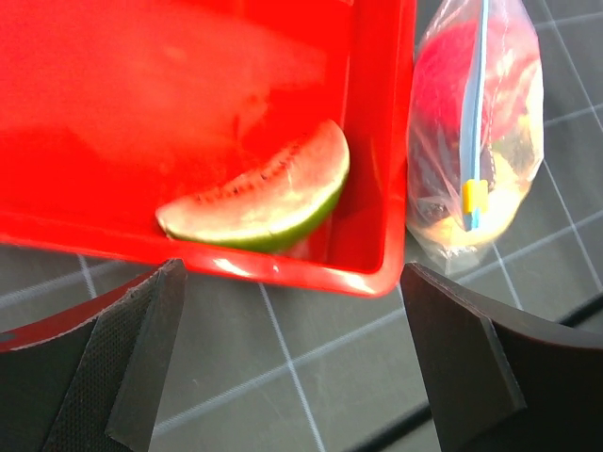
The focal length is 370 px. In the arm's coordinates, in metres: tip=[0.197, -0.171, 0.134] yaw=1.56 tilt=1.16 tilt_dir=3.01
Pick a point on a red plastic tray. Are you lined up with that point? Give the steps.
Red plastic tray: at (111, 98)
Where the gripper would land if it went straight down: (270, 285)
Offset right in the picture ≈ -0.104 m
Offset up in the picture ≈ 0.135 m
Picture right, in the arm's axes = (cos(yaw), sin(yaw)) = (cos(1.56), sin(1.56)) = (0.011, 1.000)
Picture up, in the arm's axes = (-sin(yaw), cos(yaw)) = (-1.000, 0.011)
Move = offset right × picture right + offset up × picture up = -0.104 × (0.011, 1.000) + 0.135 × (-1.000, 0.011) = (-0.136, -0.103) m
New position = tip + move = (0.197, -0.171) + (-0.136, -0.103) = (0.061, -0.274) m
Distance to move = √((-0.136)² + (-0.103)²) = 0.171 m
Lined up (within 0.02 m)? 0.171 ≥ 0.02, so no
